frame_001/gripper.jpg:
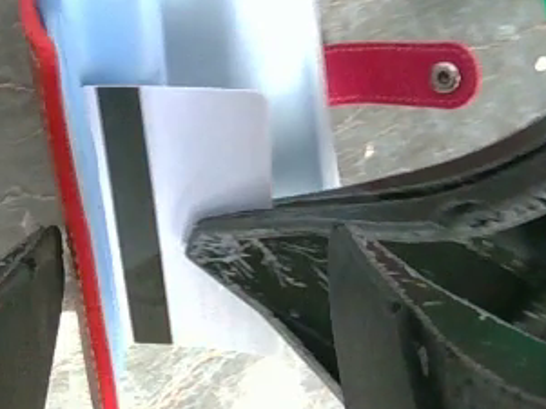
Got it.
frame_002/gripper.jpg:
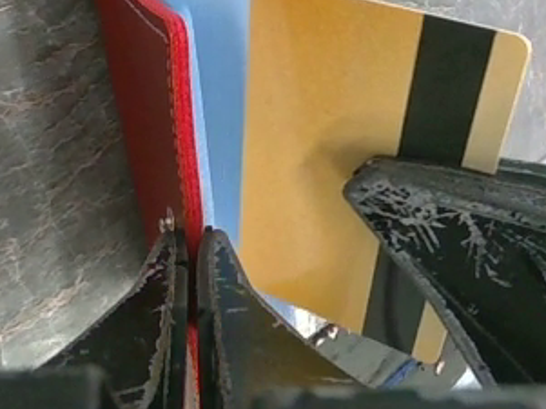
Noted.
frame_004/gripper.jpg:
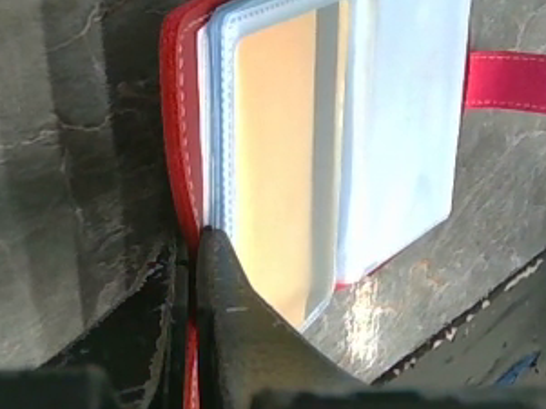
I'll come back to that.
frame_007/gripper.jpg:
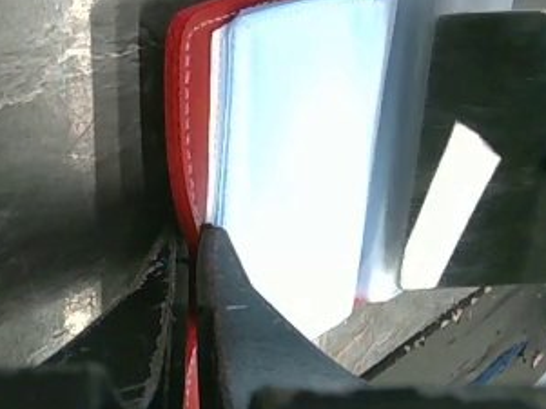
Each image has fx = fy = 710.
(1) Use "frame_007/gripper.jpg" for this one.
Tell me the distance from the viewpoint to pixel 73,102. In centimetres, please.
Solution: 12.1
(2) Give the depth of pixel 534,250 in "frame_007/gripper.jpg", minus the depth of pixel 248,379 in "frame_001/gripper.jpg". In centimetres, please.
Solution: -5.8
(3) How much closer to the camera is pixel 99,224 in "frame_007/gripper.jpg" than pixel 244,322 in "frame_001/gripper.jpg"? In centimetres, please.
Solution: 7.9
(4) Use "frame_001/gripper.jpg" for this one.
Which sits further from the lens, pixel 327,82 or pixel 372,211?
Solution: pixel 327,82
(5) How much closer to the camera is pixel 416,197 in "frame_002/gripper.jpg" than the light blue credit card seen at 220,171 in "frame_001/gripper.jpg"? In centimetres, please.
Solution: 5.2
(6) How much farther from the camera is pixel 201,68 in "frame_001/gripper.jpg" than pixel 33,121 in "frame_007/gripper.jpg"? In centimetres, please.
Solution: 9.2
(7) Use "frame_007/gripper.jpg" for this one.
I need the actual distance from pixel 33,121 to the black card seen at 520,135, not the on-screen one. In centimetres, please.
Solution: 12.6
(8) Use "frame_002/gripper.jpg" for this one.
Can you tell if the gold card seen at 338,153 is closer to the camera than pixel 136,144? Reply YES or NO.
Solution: YES
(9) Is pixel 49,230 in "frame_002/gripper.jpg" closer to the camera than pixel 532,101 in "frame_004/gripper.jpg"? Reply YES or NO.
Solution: YES
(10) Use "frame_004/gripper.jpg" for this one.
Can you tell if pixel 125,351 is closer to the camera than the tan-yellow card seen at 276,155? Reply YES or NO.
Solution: YES
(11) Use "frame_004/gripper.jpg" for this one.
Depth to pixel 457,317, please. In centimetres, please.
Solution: 32.8
